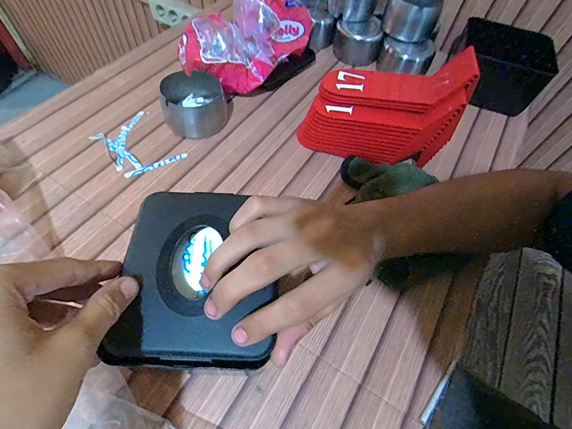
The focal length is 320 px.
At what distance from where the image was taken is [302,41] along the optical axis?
0.510 m

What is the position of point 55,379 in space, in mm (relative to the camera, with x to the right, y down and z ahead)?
(-101, 72, 139)

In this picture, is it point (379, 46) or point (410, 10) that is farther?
point (379, 46)

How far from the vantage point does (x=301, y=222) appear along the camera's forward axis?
21.6cm

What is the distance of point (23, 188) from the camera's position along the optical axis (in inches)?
14.28

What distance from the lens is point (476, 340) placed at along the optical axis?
615 millimetres

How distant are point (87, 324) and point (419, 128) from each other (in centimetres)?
34.9

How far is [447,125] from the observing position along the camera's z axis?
0.341 meters

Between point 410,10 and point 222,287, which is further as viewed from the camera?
point 410,10

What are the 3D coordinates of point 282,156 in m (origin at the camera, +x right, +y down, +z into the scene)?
(-0.004, -0.077, 0.418)

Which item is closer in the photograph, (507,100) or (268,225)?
(268,225)

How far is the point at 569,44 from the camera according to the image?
477 millimetres

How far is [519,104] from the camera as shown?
0.635 m

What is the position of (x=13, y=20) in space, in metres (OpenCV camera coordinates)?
(-1.167, -0.833, 1.360)

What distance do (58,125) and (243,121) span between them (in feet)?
0.802

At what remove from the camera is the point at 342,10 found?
52.2cm

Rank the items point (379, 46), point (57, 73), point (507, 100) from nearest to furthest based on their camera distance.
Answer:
point (379, 46), point (507, 100), point (57, 73)

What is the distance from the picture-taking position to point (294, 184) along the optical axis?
400 millimetres

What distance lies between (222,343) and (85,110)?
15.98 inches

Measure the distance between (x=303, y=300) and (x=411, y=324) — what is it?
176 millimetres

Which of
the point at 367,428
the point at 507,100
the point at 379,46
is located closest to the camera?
the point at 367,428

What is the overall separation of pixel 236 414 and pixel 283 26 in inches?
20.29

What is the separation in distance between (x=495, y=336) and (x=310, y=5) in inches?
27.45
